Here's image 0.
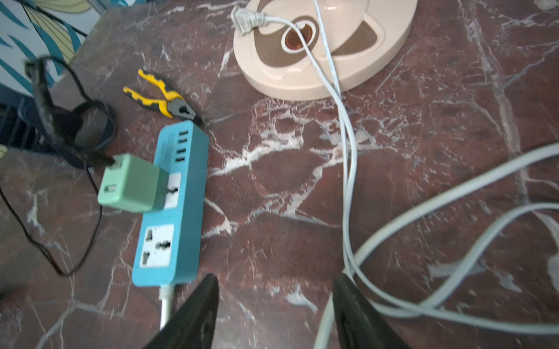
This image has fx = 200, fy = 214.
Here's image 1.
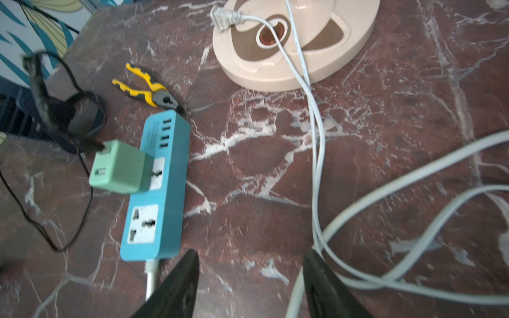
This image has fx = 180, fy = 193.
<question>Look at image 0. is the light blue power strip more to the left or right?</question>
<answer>left</answer>
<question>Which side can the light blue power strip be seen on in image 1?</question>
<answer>left</answer>
